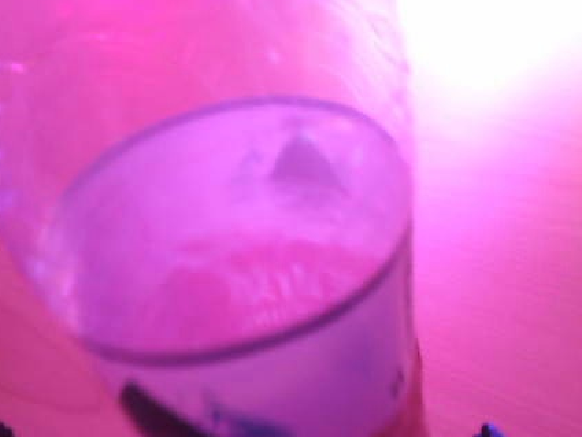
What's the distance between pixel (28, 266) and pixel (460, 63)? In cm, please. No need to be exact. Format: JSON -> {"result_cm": 27}
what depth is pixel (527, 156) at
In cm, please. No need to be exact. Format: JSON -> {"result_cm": 30}
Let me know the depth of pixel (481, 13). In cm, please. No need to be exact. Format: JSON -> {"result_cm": 43}
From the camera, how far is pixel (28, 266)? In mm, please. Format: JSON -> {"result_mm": 297}
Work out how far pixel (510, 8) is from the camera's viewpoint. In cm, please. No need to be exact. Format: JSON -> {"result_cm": 43}
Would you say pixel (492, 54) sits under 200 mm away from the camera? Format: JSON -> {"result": false}
